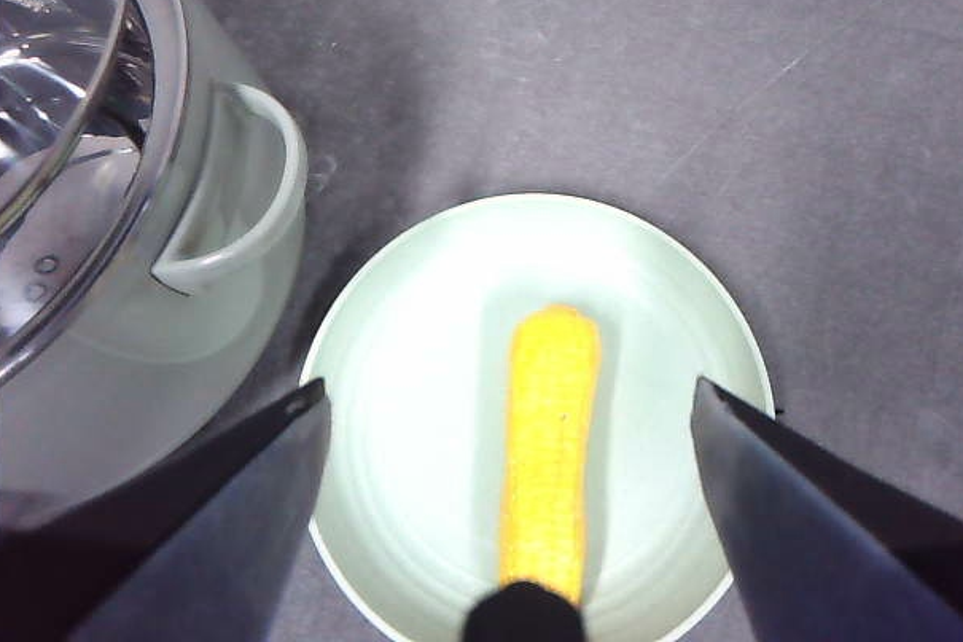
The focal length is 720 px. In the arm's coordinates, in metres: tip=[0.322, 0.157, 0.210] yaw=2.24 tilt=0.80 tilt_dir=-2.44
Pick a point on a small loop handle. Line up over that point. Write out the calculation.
Small loop handle: at (231, 188)
Spot straight below the gripper: (520, 493)
Error right in the image ≈ -0.100 m
Error up in the image ≈ 0.092 m
Image right, in the arm's axes = (cos(yaw), sin(yaw)) = (cos(2.24), sin(2.24)) = (-0.620, 0.784)
Image up, in the arm's axes = (-sin(yaw), cos(yaw)) = (-0.784, -0.620)
Move = error right * image right + error up * image up = -0.100 * (-0.620, 0.784) + 0.092 * (-0.784, -0.620) = (-0.010, -0.135) m
New position = tip + move = (0.322, 0.157) + (-0.010, -0.135) = (0.312, 0.022) m
Distance to move = sqrt((-0.010)^2 + (-0.135)^2) = 0.135 m
Lined up already (within 0.02 m)? 0.135 >= 0.02, so no
